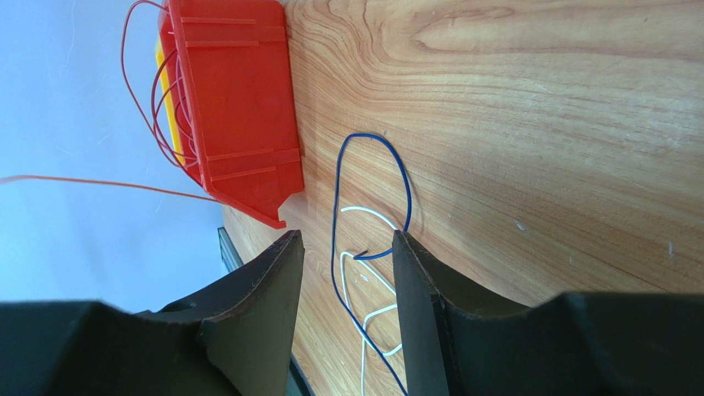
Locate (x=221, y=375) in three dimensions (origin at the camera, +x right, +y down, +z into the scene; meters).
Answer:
(-0.022, 0.031, 0.061)

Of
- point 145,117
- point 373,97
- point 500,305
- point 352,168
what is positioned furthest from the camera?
point 145,117

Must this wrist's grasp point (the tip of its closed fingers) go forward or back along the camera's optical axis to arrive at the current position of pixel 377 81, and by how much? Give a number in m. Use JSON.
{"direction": "forward", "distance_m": 0.032}

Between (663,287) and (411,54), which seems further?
(411,54)

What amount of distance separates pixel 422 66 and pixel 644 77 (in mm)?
82

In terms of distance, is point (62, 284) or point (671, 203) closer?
point (671, 203)

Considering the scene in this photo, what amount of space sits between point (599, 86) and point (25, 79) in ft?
2.439

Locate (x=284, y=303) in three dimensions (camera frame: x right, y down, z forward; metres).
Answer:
(-0.019, 0.032, 0.107)

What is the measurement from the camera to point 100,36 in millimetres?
570

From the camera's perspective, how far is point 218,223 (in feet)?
2.587

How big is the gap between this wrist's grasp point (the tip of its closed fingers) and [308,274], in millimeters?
193

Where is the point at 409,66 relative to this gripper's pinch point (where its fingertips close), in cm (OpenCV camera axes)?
(2.8, -7.5, 0.9)

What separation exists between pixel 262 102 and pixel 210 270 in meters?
0.656

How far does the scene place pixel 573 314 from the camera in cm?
3.3

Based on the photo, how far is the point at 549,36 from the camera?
10.4 centimetres

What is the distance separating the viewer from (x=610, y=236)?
99 millimetres

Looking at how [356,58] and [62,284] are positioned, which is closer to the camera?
[356,58]

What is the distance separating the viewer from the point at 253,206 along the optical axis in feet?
0.899

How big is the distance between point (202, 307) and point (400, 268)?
6.6 cm

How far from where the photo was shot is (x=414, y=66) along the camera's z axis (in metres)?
0.156

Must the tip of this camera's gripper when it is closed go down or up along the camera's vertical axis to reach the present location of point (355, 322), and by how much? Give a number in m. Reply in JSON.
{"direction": "down", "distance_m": 0.066}

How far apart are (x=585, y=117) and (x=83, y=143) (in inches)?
29.17

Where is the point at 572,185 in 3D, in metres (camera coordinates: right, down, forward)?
(0.068, -0.004, 0.106)

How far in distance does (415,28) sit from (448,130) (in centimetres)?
4.7

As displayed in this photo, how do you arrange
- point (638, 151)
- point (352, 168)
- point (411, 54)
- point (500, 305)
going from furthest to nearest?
1. point (352, 168)
2. point (411, 54)
3. point (638, 151)
4. point (500, 305)

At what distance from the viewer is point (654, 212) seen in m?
0.090

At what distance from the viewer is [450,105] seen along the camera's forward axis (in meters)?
0.142
